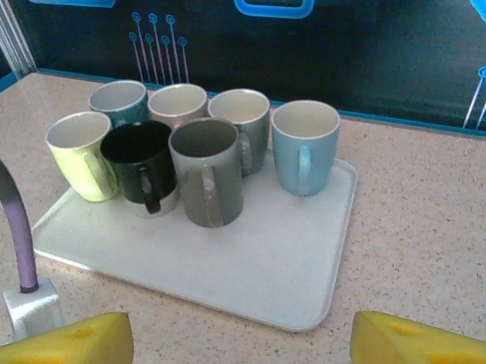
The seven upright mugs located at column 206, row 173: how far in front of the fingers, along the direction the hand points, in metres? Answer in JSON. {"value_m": 0.311}
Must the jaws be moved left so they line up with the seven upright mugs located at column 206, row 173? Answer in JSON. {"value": true}
